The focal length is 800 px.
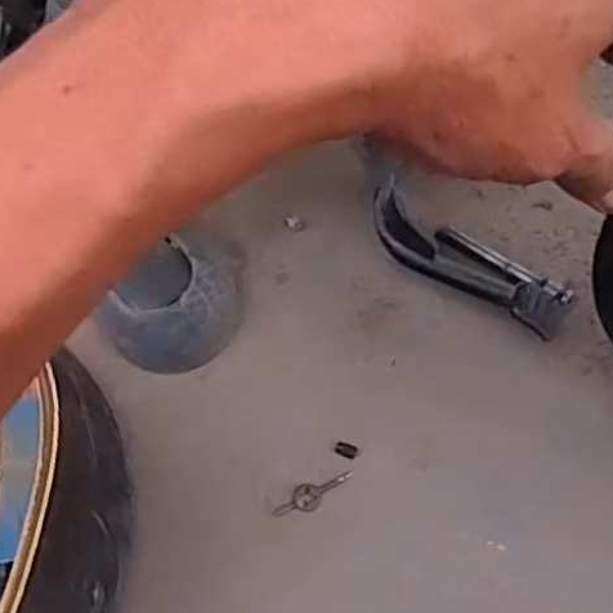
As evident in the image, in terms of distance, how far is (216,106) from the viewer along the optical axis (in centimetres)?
15.3

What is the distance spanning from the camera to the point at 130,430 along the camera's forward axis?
62.6 cm

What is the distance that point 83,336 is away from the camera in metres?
0.644

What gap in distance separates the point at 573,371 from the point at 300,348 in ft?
0.744

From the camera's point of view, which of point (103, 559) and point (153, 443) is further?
point (153, 443)

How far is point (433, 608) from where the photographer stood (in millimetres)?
572

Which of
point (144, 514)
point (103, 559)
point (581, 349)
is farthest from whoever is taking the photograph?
point (581, 349)

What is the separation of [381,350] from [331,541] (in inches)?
6.36

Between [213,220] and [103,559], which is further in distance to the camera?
[213,220]

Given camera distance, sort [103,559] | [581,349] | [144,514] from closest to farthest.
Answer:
[103,559] → [144,514] → [581,349]

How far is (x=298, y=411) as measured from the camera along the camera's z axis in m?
0.646

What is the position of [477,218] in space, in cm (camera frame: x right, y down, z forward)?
(15.3, -7.7, 71.4)

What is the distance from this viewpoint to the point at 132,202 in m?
0.152

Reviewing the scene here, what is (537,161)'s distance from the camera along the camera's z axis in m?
0.209

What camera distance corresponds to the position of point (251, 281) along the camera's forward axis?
0.702 meters

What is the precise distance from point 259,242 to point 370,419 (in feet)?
0.619

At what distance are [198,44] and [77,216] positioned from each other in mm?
40

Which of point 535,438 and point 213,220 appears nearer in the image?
point 535,438

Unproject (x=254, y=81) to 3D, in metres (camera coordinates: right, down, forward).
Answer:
(-0.009, -0.042, 0.154)

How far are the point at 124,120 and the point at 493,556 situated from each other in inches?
20.43

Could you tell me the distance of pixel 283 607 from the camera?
1.874 ft

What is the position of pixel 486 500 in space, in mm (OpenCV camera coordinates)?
(139, 151, 608)

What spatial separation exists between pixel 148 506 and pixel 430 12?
19.47 inches
